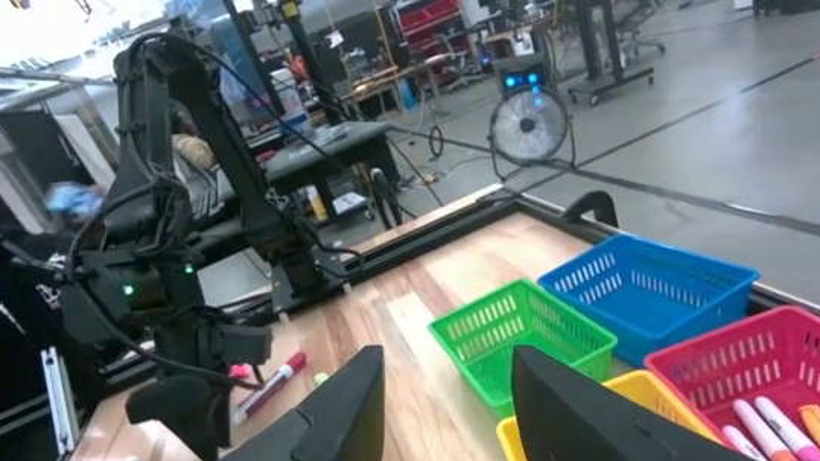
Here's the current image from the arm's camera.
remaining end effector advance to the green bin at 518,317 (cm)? 36.8 cm
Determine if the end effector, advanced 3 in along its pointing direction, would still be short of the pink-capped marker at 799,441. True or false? true
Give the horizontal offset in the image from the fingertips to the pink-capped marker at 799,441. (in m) 0.236 m right
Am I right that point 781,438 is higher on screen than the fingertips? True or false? false
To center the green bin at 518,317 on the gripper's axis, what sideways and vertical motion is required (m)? 0.111 m right, then 0.162 m down
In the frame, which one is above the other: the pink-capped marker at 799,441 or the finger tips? the finger tips
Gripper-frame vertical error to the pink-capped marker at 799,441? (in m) 0.145 m down
